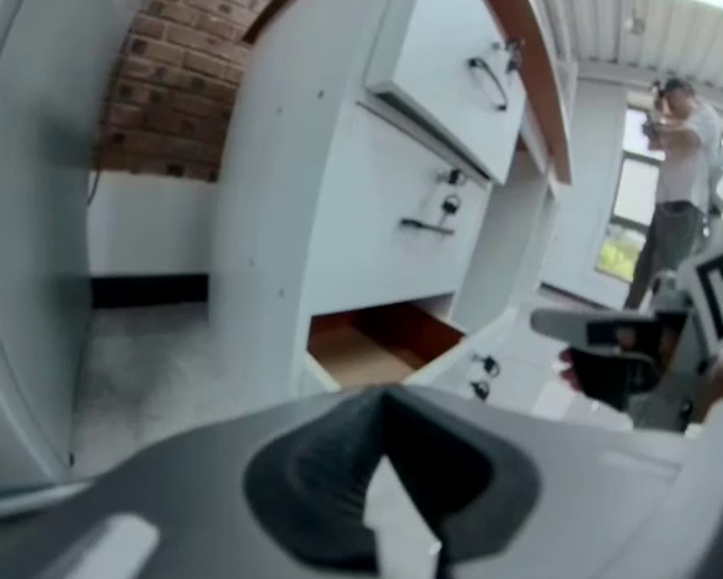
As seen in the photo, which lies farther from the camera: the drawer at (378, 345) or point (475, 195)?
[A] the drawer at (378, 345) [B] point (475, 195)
[A] the drawer at (378, 345)
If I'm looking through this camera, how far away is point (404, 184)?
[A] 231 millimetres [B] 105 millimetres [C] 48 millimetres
[A] 231 millimetres
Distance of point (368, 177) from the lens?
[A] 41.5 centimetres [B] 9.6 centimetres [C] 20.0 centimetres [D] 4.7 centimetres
[C] 20.0 centimetres
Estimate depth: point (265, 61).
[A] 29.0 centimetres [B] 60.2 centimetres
[A] 29.0 centimetres
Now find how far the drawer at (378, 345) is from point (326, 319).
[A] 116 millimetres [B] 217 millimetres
[A] 116 millimetres
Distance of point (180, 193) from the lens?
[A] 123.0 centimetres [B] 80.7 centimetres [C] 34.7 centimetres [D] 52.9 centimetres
[D] 52.9 centimetres
